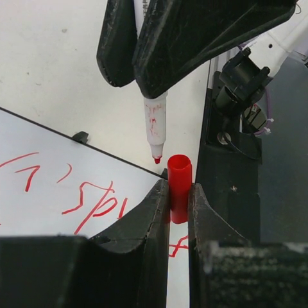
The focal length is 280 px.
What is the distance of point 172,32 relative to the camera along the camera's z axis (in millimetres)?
83

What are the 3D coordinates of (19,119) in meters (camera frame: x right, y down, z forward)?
(-0.206, -0.054, 0.458)

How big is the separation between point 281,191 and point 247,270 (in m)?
0.563

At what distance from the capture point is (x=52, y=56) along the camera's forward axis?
55.8 centimetres

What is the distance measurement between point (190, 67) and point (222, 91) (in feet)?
1.547

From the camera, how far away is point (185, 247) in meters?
0.344

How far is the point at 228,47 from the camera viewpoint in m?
0.104

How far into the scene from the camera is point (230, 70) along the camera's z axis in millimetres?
471

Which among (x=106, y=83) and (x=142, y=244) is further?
(x=106, y=83)

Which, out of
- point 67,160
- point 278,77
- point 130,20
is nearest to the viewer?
point 130,20

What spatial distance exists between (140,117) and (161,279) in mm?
446

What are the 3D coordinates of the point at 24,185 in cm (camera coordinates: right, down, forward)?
(-15.0, 3.7, 34.5)

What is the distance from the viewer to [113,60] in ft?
0.313

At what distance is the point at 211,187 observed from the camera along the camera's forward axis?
499 millimetres

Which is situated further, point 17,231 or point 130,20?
point 17,231

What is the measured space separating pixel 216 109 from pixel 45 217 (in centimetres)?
39.1

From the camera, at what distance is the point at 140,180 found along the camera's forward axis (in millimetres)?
425
